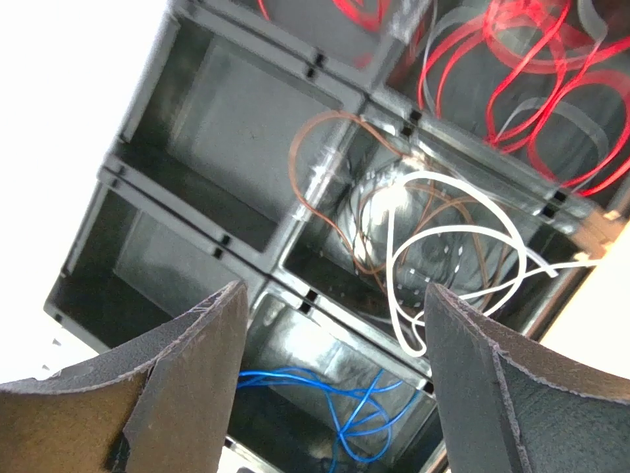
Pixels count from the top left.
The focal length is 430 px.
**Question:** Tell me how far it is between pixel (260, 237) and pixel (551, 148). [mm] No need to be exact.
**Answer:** 210

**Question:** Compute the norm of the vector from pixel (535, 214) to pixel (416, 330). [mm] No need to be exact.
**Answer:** 110

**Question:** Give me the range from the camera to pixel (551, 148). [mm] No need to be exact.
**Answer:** 287

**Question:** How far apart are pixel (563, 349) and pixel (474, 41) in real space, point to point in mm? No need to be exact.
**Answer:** 230

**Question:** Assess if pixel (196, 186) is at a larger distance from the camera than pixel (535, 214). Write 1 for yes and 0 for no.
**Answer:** 1

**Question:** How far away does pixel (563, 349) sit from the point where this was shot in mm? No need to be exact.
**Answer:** 300

